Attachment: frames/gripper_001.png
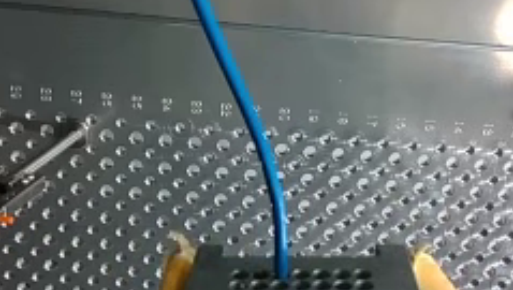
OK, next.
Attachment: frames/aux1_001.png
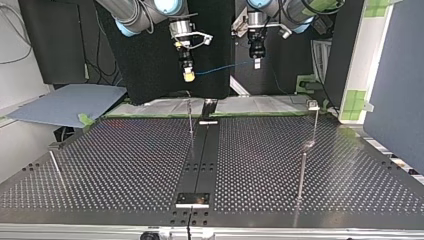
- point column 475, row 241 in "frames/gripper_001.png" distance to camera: 45.8 cm.
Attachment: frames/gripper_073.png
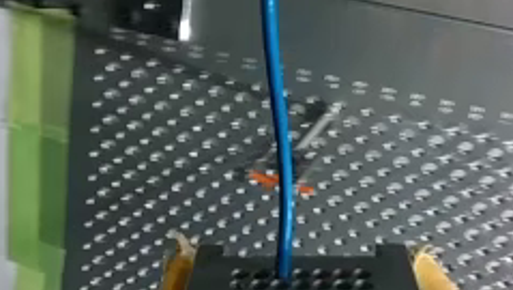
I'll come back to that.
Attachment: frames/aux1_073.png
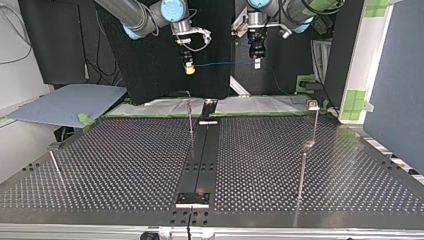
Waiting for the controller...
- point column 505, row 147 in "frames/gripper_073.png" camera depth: 42.9 cm.
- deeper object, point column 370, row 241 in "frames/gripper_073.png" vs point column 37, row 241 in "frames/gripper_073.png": Point column 37, row 241 in "frames/gripper_073.png".
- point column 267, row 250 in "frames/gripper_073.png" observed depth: 49.3 cm.
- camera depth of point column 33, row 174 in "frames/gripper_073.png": 52.9 cm.
